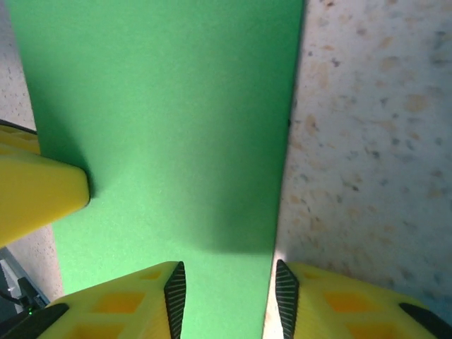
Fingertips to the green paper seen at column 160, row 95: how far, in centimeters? About 6.5 cm.
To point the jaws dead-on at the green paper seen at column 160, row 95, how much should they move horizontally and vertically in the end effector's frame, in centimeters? Left by 2.4 cm and up by 5.4 cm.
